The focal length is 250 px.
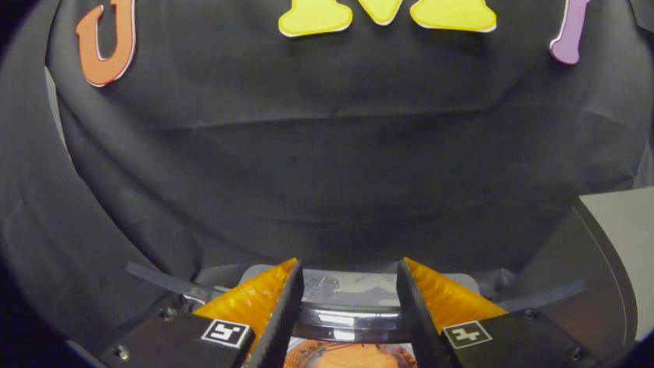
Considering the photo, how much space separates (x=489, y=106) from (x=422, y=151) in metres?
0.184

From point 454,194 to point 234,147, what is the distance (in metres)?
0.543

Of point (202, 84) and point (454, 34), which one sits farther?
point (202, 84)

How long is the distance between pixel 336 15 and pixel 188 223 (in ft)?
2.653

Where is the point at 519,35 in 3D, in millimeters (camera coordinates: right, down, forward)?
(351, -314, 278)

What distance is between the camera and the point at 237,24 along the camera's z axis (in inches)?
13.16

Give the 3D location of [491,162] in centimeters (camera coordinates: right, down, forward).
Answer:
(38.6, -5.1, 50.4)

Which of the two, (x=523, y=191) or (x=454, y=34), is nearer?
(x=454, y=34)

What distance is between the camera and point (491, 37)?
0.984 feet

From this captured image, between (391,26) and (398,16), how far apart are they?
0.076ft

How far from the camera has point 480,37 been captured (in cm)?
30.4

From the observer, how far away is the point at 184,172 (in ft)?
1.951

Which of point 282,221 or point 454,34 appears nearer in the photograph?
point 454,34

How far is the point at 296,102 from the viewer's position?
1.442 ft

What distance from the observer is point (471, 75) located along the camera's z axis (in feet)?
1.193

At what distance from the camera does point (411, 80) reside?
1.275ft

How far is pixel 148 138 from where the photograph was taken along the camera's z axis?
524 millimetres
